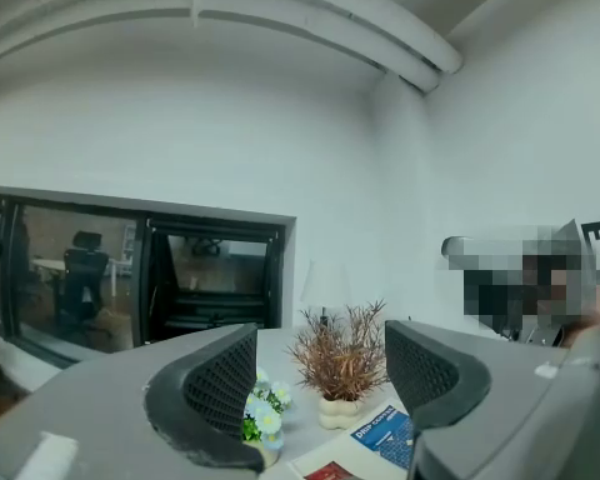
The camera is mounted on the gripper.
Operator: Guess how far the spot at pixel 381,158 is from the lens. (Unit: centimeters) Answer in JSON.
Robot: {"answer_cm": 117.0}
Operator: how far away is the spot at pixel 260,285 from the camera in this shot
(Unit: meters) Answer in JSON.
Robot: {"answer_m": 1.400}
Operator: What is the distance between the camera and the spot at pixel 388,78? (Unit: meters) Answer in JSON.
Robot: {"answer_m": 1.043}
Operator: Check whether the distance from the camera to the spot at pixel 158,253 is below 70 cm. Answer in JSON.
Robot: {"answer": false}
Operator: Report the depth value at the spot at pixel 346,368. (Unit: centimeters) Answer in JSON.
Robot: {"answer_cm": 26.7}
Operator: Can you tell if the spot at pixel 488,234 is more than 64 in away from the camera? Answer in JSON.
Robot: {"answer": false}
